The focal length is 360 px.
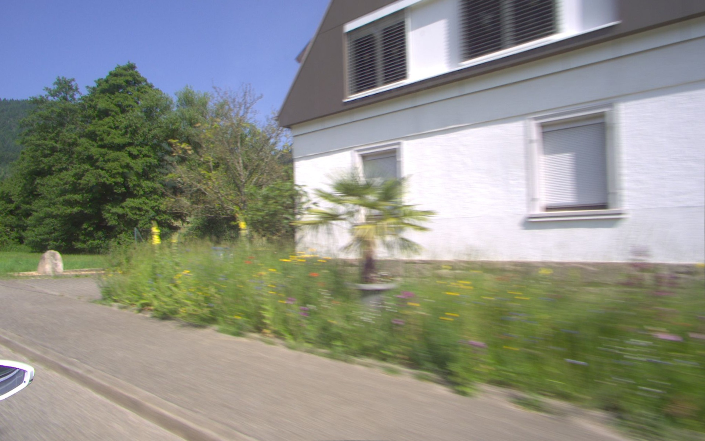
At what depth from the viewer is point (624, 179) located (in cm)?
573

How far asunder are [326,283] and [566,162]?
469 centimetres

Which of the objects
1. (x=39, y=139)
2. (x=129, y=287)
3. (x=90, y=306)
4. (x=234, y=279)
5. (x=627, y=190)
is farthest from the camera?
(x=39, y=139)

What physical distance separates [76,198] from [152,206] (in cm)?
922

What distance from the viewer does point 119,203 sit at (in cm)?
3881

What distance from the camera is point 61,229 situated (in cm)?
4107

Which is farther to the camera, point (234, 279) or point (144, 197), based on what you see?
point (144, 197)

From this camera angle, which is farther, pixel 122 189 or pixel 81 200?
pixel 122 189

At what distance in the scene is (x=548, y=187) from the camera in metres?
6.49

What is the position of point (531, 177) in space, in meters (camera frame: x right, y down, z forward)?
(3.21, -0.85, 6.47)

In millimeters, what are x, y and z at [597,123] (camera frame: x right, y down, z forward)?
(4113, -1675, 6069)

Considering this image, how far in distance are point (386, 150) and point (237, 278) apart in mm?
4496

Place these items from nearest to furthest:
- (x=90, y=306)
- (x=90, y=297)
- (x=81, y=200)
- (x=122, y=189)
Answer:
(x=90, y=306) → (x=90, y=297) → (x=81, y=200) → (x=122, y=189)

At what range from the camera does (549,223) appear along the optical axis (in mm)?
6297

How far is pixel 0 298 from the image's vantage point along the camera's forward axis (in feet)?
23.3

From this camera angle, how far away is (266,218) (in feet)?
30.7

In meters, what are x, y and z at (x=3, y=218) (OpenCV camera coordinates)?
(-46.11, -1.08, 47.52)

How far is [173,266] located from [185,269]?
41cm

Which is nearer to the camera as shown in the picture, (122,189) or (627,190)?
(627,190)

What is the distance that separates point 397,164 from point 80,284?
27.7 ft

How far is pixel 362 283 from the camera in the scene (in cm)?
474

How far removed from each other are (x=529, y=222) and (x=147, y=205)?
4254 centimetres

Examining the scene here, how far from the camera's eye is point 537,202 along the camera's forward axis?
6.43 m
